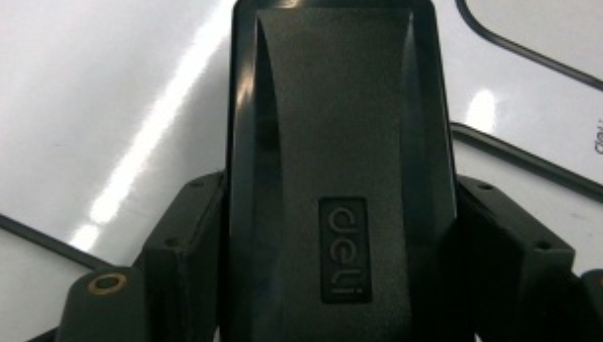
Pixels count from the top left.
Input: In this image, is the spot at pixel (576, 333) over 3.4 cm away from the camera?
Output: yes
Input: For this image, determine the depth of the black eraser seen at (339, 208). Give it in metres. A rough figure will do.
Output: 0.08 m
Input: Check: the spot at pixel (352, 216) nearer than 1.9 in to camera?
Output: no
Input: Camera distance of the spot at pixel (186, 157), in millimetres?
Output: 130 mm
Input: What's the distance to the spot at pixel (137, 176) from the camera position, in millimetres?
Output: 127 mm
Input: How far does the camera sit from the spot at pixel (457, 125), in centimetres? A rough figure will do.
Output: 14 cm
